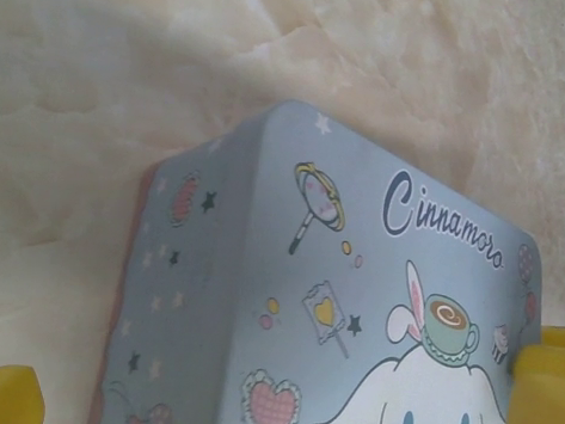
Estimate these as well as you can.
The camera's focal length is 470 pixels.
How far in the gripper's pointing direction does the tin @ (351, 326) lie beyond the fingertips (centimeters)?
3.5 cm
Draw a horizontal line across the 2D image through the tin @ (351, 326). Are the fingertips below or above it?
Below
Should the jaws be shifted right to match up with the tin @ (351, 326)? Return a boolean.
True
